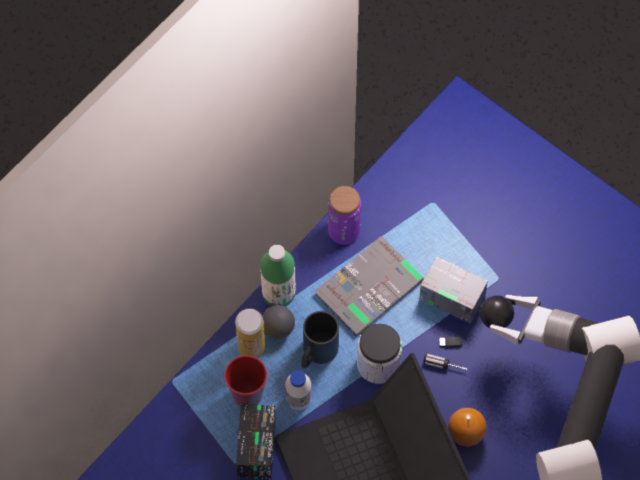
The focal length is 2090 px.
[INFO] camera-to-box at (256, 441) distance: 4.0 meters.
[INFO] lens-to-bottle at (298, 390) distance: 4.0 meters.
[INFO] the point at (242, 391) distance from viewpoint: 4.1 meters.
